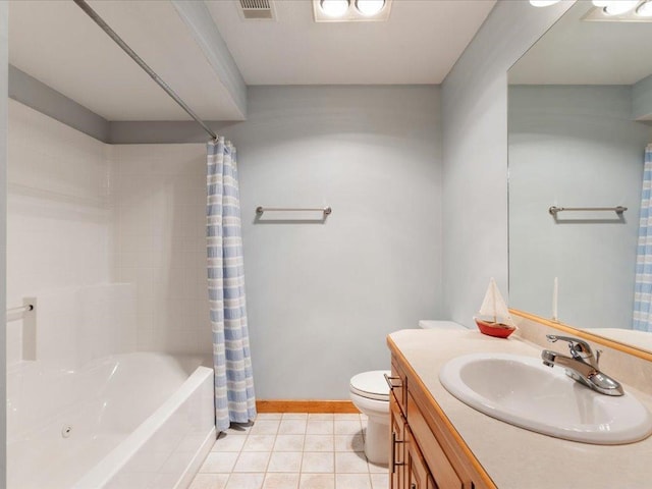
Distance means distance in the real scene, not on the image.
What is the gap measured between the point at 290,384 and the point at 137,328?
49.2 inches

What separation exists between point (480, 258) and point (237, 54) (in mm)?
1937

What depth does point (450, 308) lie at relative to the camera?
2309mm

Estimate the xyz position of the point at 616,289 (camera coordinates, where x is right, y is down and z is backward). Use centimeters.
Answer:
(88, 14, -99)

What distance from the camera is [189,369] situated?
2.30 metres

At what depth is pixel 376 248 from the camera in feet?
8.02

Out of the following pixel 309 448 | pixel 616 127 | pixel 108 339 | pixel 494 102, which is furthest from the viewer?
pixel 108 339

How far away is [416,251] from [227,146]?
1.55 m

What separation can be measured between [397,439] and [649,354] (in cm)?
85

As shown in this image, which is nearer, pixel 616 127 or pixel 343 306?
pixel 616 127

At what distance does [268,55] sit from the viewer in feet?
6.81

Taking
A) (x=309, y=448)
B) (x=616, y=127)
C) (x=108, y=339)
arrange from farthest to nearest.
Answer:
(x=108, y=339)
(x=309, y=448)
(x=616, y=127)

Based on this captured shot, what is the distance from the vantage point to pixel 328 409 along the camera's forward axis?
7.91 ft

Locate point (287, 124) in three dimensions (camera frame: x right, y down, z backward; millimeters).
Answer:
(-286, -896, -2434)

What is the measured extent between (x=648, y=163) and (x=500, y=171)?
2.41 ft

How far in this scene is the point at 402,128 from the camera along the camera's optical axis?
8.02ft

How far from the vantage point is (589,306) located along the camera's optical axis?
1086mm

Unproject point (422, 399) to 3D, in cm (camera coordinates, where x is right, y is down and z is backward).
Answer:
(28, 45, -95)

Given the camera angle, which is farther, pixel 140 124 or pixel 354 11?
pixel 140 124

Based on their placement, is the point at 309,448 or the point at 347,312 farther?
the point at 347,312

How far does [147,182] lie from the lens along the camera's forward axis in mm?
2508

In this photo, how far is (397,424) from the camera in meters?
1.29

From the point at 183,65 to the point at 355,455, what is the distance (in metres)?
2.37
